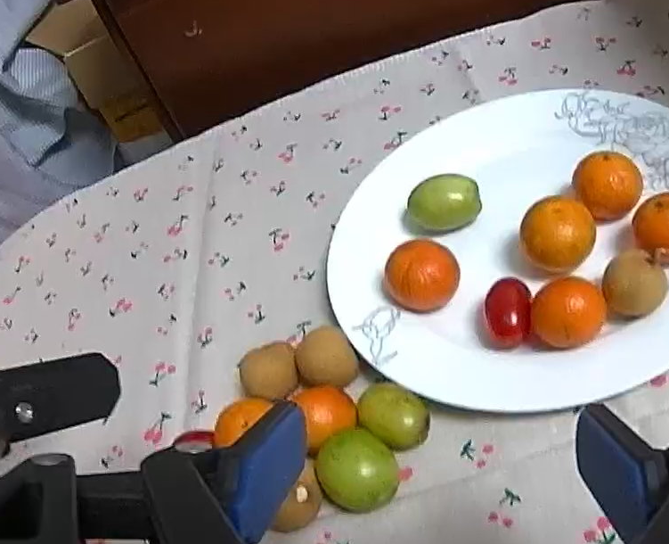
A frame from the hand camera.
> Give me the range from the camera to the green fruit at (442, 202). A rough figure will do.
about 31 centimeters
> quick check: the cherry tomato at (507, 313) or the point at (9, 260) closer to cam?
the cherry tomato at (507, 313)
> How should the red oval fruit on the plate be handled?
It should be grasped gently with light pressure so that its skin is not crushed.
> Checking: how far is the point at (153, 273) from my camera right now? A rough figure will do.
about 41 centimeters
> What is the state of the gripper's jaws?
Open
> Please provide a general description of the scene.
A table covered with a pale cloth in a small cherry print holds a white plate and an assortment of small fruits, some on the plate and some piled beside it. The fruits are orange, green, brown and red. Parts of a black gripper with blue pads are visible at the lower edge, and a dark brown wooden surface stands behind the table.
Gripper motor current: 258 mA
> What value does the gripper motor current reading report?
The gripper motor current reading is 258 mA.
